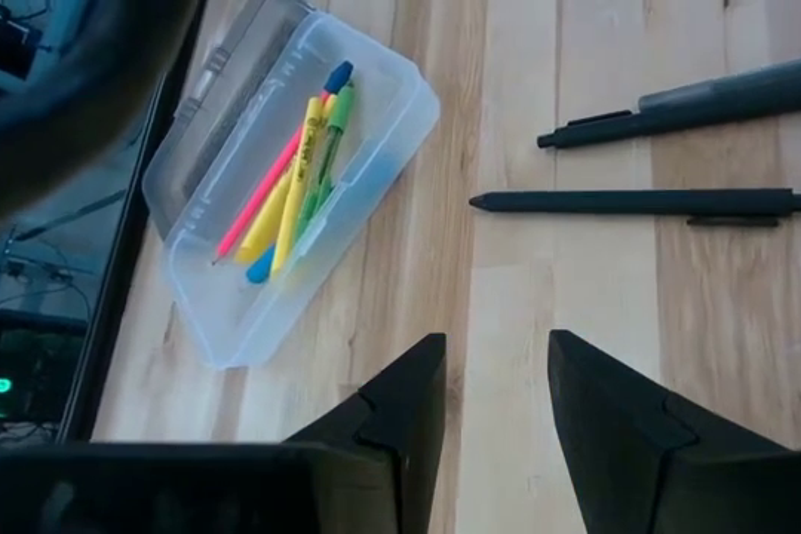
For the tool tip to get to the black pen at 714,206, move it 3.4 inches to the right, 0.7 inches up and 3.1 inches forward.
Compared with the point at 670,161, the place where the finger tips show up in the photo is lower.
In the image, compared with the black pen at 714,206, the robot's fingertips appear lower.
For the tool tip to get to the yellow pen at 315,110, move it 4.2 inches to the left, 1.9 inches up and 9.6 inches forward.
